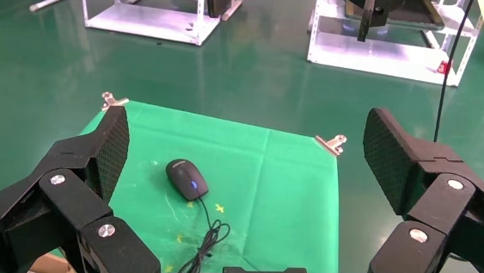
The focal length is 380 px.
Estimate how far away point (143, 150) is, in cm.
79.3
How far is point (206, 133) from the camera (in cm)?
84.4
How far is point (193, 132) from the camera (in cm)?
84.9
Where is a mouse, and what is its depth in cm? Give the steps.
Location: (183, 173)
Edges: (173, 160), (200, 197)
Size in pixels = √((200 - 173)² + (197 - 160)²) = 46 px
Real size ≈ 8.7 cm
Depth = focal length · real size / size in pixels = 380 · 8.7 / 46 = 71.9 cm
